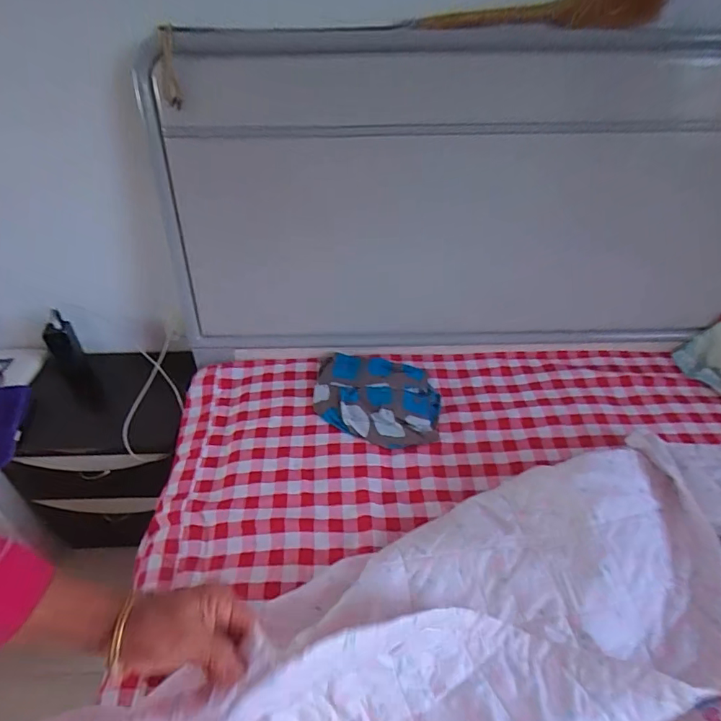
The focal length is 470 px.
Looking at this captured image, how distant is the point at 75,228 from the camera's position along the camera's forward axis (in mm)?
1077

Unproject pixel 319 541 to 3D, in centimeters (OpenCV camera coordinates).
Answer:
(-6.7, 29.2, 75.7)

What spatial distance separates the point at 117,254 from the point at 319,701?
991mm

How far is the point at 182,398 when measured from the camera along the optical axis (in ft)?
3.392

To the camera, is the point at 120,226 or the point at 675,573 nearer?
the point at 675,573

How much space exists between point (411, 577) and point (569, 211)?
2.955ft

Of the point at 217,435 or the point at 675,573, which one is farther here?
the point at 217,435

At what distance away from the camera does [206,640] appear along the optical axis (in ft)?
1.152

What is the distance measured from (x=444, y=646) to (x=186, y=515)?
475 mm

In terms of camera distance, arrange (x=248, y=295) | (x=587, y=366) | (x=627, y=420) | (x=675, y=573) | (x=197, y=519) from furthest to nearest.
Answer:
(x=248, y=295) → (x=587, y=366) → (x=627, y=420) → (x=197, y=519) → (x=675, y=573)

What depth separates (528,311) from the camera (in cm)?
133.0

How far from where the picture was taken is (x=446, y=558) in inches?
26.50

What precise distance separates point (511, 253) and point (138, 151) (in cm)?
88.6

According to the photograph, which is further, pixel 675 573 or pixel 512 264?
pixel 512 264

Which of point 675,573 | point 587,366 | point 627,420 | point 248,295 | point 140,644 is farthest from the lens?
point 248,295

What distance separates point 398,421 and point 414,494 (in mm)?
152

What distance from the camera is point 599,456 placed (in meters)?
0.738

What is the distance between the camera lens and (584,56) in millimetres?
844

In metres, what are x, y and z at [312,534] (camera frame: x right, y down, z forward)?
(-0.078, 0.284, 0.763)

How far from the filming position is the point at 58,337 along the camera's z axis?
1102 mm

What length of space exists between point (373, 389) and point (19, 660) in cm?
94.1

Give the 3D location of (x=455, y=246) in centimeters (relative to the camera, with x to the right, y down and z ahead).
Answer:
(23.3, -28.0, 115.0)

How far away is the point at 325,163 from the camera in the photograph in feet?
2.848
